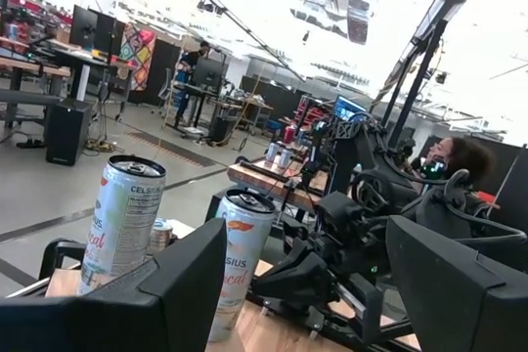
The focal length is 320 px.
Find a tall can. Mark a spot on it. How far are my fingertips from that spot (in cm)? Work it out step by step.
Where the fingertips would meet: at (306, 233), depth ~ 11.0 cm
Tall can: at (134, 175), depth ~ 28.5 cm
Forward = object depth - fingertip depth = 28.5 - 11.0 = 17.5 cm
Right of the fingertips ~ -13.8 cm
Down from the fingertips ~ -2.2 cm
Total distance = sqrt(forward**2 + right**2 + down**2) = sqrt(17.5**2 + (-13.8)**2 + (-2.2)**2) = 22.4 cm
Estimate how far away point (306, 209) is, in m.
1.676
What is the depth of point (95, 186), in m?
2.933
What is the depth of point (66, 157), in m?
3.099
